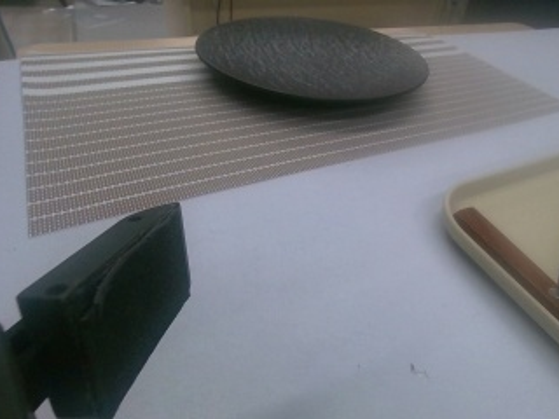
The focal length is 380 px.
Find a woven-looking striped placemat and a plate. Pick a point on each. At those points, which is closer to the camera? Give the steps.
Woven-looking striped placemat: pixel (147, 138), depth ≈ 24.4 cm
Plate: pixel (299, 56), depth ≈ 36.7 cm
Compare the depths: 24.4 < 36.7
Closer to the camera: woven-looking striped placemat
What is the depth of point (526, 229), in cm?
21.9
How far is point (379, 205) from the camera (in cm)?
22.3
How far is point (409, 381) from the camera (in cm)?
14.5
